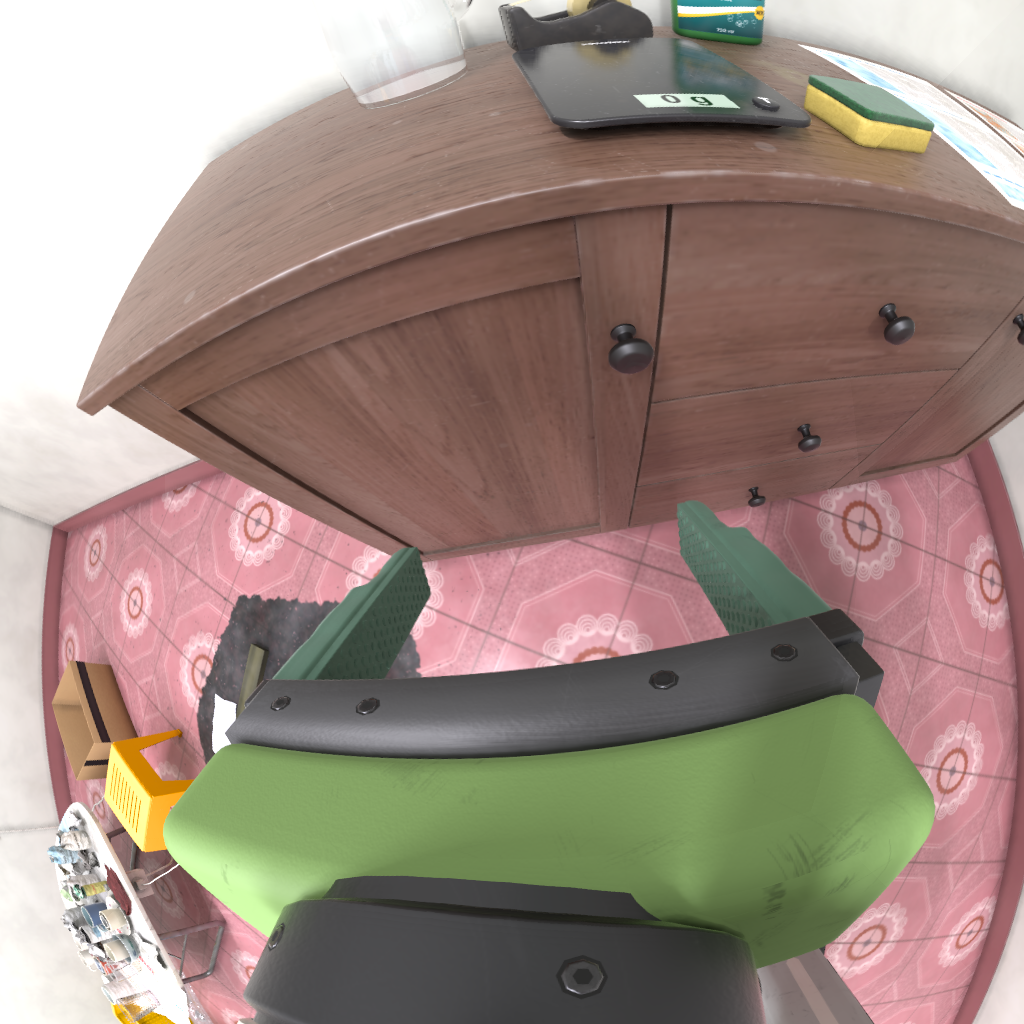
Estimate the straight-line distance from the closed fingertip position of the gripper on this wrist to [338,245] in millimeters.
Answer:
193

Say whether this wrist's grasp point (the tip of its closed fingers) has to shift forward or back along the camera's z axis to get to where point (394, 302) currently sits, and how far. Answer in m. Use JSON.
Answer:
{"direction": "forward", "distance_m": 0.069}

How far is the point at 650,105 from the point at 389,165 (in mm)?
165

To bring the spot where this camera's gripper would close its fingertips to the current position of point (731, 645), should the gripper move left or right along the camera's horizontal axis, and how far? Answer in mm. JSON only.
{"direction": "right", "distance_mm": 21}

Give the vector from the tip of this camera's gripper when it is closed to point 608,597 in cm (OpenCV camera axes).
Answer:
(18.4, 16.0, 70.3)

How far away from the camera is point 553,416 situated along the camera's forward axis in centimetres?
43.2

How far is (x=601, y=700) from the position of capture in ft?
0.203

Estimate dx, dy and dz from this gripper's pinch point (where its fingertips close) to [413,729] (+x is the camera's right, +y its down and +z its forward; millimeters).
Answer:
(-31, 18, -121)

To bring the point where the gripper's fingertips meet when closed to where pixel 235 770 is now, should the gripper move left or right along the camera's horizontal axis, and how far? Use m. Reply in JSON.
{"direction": "left", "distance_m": 0.061}

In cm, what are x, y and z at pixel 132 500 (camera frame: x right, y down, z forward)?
(-147.7, -4.5, 127.7)

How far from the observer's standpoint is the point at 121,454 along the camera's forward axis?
3.283 feet

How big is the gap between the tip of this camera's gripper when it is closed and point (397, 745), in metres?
0.130

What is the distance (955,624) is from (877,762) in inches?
49.02

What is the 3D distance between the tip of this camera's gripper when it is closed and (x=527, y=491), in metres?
0.437

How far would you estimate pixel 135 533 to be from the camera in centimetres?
126.9

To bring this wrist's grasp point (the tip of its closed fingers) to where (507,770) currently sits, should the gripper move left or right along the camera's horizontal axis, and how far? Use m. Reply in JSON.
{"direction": "left", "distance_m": 0.016}

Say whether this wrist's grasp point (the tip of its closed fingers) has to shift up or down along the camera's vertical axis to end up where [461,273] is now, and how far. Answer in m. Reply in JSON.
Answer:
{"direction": "up", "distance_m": 0.161}

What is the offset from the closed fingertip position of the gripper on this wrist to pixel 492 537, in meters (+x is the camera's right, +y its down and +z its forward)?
(-0.052, 0.031, 0.636)

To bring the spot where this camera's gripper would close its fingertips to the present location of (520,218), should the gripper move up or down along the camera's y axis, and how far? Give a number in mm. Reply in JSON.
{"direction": "up", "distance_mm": 168}

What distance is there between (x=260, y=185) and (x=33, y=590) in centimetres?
232.0
